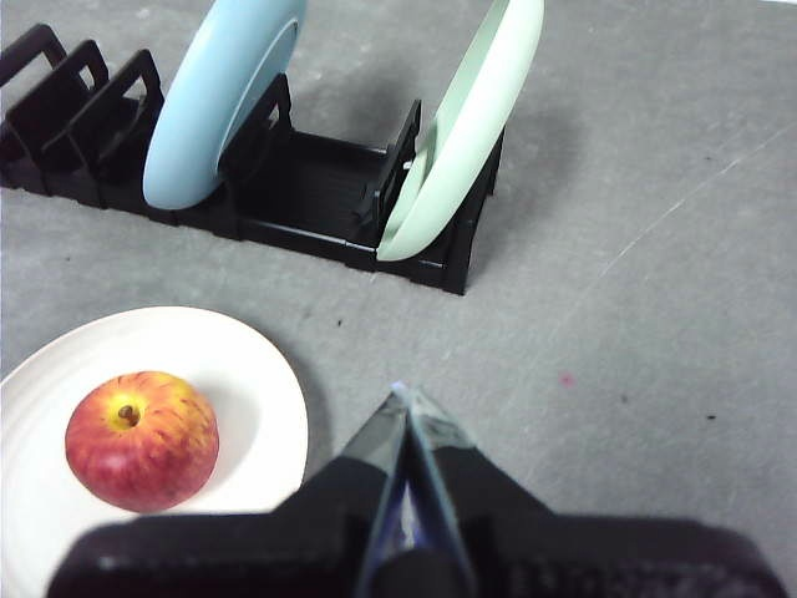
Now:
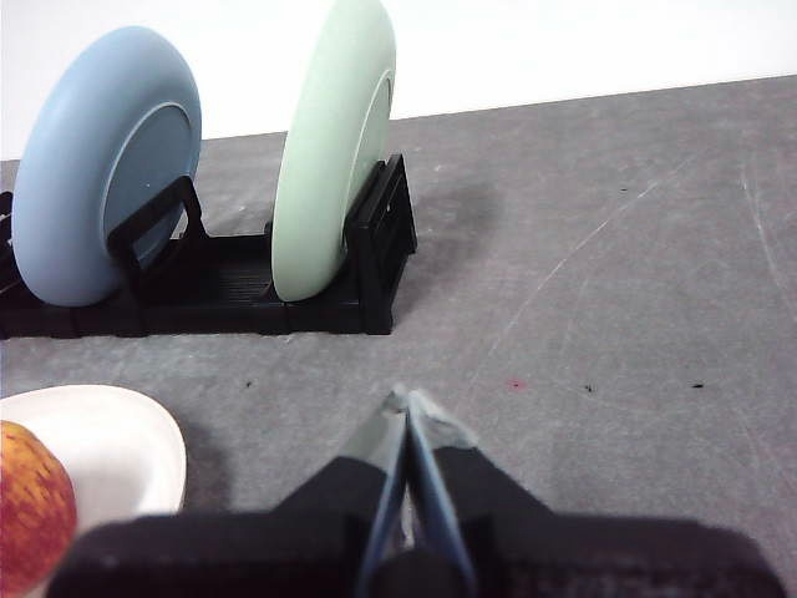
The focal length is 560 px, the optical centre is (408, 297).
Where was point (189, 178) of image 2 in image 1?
[285, 75]
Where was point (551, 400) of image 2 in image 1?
[592, 403]
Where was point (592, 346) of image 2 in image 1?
[636, 355]
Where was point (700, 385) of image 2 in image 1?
[713, 417]
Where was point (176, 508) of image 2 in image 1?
[302, 457]
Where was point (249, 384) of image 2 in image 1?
[340, 322]
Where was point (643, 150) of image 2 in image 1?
[741, 103]
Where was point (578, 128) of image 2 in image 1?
[683, 45]
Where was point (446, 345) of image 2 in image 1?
[512, 322]
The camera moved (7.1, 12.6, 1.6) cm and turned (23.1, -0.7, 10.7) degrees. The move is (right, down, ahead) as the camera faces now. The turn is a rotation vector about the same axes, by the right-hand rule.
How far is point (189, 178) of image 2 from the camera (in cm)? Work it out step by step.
Match in image 1: (285, 75)
Lens distortion: small
Corrected for the turn = (285, 75) rotated by (-23.1, 0.7, -10.7) degrees = (284, 334)
Disparity in y = 334 − 178 = 156 px
Pixels from centre = 334 − 297 = 37 px
Depth = (focal length × move down − pixels from centre × move ahead) / disparity = (560 × 12.6 − 37 × 1.6) / 156 = (7056 − 59.2) / 156 = 6996.8 / 156 = 44.9 cm
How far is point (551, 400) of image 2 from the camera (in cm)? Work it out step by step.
Match in image 1: (592, 403)
Lens distortion: small
Corrected for the turn = (592, 403) rotated by (-23.1, 0.7, -10.7) degrees = (674, 625)
Disparity in y = 625 − 400 = 225 px
Pixels from centre = 625 − 297 = 328 px
Depth = (focal length × move down − pixels from centre × move ahead) / disparity = (560 × 12.6 − 328 × 1.6) / 225 = (7056 − 524.8) / 225 = 6531.2 / 225 = 29.0 cm
